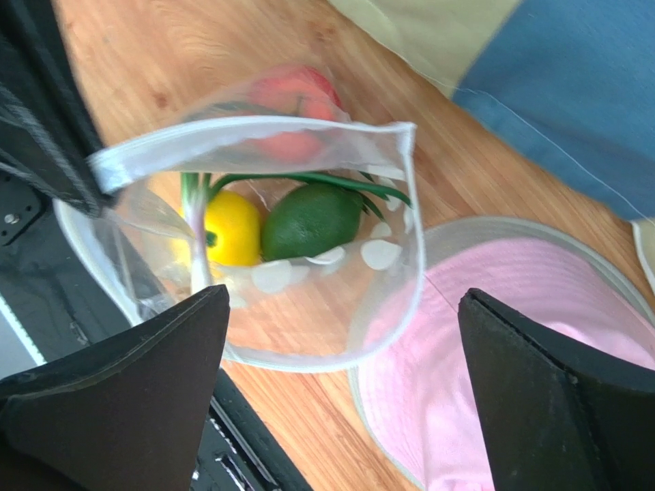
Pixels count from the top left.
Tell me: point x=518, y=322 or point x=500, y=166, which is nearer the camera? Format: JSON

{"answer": "point x=518, y=322"}

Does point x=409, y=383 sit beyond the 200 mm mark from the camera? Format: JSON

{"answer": true}

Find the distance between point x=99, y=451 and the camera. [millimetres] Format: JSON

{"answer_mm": 75}

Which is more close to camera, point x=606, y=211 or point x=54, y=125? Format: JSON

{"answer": "point x=54, y=125"}

